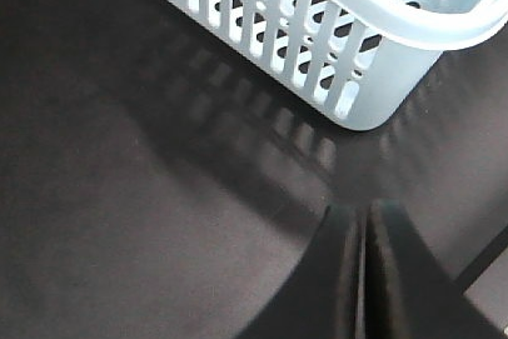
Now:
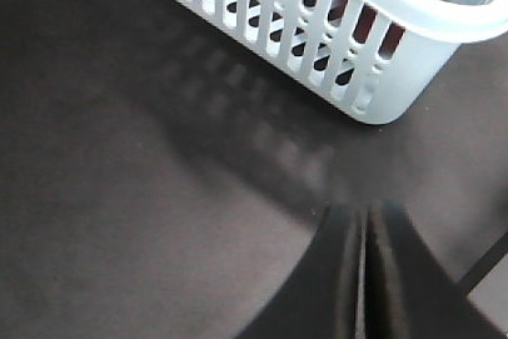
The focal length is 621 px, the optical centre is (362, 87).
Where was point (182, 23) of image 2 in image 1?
[168, 20]
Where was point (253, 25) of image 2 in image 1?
[238, 25]
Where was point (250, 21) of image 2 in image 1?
[237, 22]
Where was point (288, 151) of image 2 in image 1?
[271, 153]
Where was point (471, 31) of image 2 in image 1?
[453, 39]
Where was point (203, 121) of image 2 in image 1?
[186, 124]
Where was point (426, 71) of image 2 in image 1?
[411, 75]
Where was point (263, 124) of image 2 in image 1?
[247, 126]
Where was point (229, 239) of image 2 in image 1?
[210, 244]
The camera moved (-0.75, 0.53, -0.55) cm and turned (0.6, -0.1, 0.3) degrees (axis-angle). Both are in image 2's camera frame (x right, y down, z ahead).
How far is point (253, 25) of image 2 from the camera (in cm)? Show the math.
Match in image 1: (238, 25)
Lens distortion: small
With the camera's turn undone = (238, 25) rotated by (-0.6, 0.1, -0.3) degrees = (239, 32)
Shift in x = 239 - 253 = -14 px
Pixels from centre = 239 - 362 = -123 px
Depth = (focal length × move right - pixels from centre × move ahead) / shift = (621 × (-0.75) - (-123) × (-0.55)) / (-14) = (-465.75 - 67.65) / (-14) = -533.4 / (-14) = 38.1 cm
